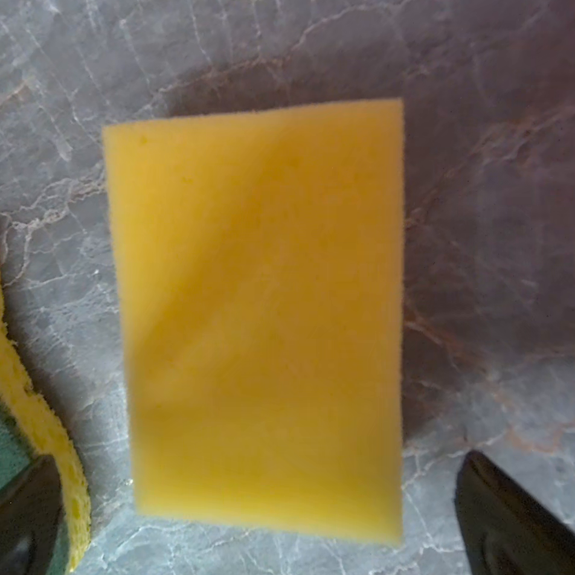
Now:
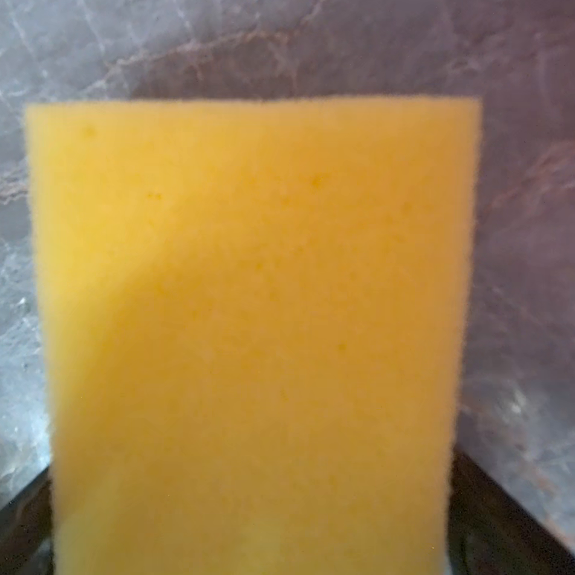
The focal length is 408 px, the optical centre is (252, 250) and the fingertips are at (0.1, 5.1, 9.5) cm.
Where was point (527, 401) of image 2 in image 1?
[486, 332]
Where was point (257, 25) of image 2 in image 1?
[259, 55]
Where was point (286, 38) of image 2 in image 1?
[281, 63]
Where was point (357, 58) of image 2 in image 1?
[334, 72]
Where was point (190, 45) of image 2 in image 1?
[211, 73]
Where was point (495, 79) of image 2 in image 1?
[441, 80]
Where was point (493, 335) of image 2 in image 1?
[454, 280]
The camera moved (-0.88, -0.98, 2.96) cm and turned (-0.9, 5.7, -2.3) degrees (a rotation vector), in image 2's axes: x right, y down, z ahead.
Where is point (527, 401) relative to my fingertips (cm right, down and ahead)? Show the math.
In image 1: (486, 332)
Lens distortion: small
Corrected for the turn = (486, 332) rotated by (0.9, -5.7, 2.3) degrees = (431, 330)
Shift in x = 431 − 527 = -96 px
Pixels from centre = 431 − 252 = 179 px
Depth = (focal length × move right − pixels from centre × move ahead) / shift = (408 × (-0.88) − 179 × 2.96) / (-96) = (-359.04 − 529.84) / (-96) = -888.88 / (-96) = 9.3 cm
Right of the camera ≈ 6.3 cm
Down from the camera ≈ 3.2 cm
Offset = (right, down, depth) − fingertips = (6.3, 3.2, 9.3) − (0.1, 5.1, 9.5) = (6.2, -1.9, -0.2) cm
Would closing now pinch that exact spot? no
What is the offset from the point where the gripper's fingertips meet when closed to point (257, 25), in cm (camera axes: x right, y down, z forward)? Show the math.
In image 1: (259, 55)
Lens distortion: small
Corrected for the turn = (259, 55) rotated by (0.9, -5.7, 2.3) degrees = (226, 46)
Shift in x = 226 − 257 = -31 px
Pixels from centre = 226 − 252 = -26 px
Depth = (focal length × move right − pixels from centre × move ahead) / shift = (408 × (-0.88) − (-26) × 2.96) / (-31) = (-359.04 − (-76.96)) / (-31) = -282.08 / (-31) = 9.1 cm
Right of the camera ≈ 0.1 cm
Down from the camera ≈ -4.7 cm
Offset = (right, down, depth) − fingertips = (0.1, -4.7, 9.1) − (0.1, 5.1, 9.5) = (0.0, -9.8, -0.4) cm
Would closing now pinch that exact spot? no
